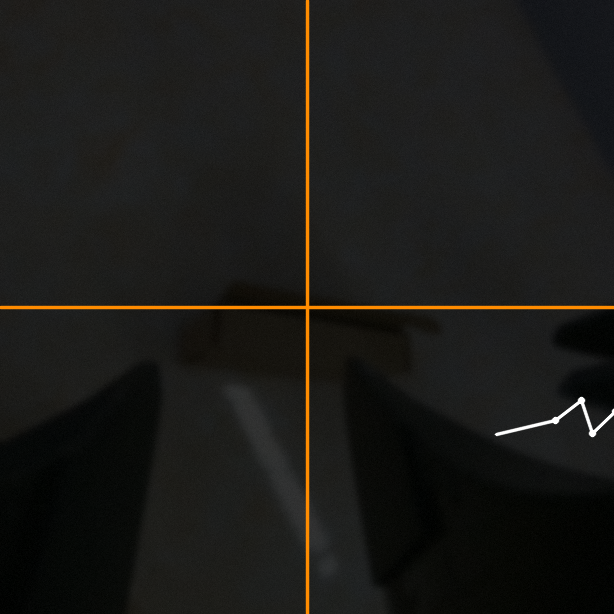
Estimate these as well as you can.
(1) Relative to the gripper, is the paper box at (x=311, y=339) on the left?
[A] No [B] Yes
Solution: A
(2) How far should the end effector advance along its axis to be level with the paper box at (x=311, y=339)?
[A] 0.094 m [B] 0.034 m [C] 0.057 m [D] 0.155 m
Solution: A
